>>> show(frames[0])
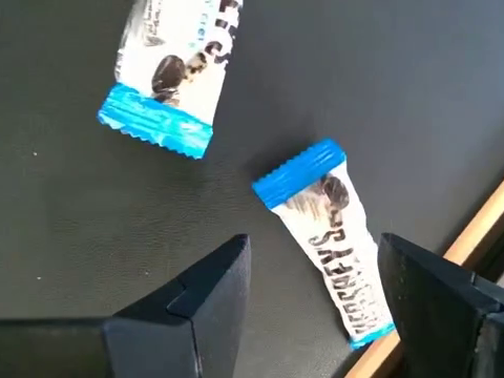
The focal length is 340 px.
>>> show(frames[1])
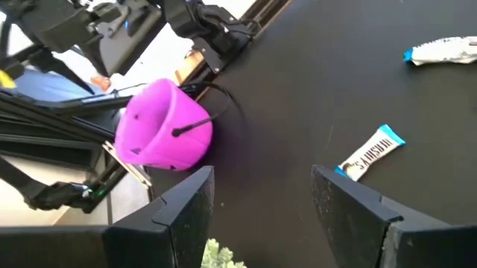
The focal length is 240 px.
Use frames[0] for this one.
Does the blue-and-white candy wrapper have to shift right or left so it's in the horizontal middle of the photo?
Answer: right
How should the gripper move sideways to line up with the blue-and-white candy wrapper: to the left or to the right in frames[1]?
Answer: right
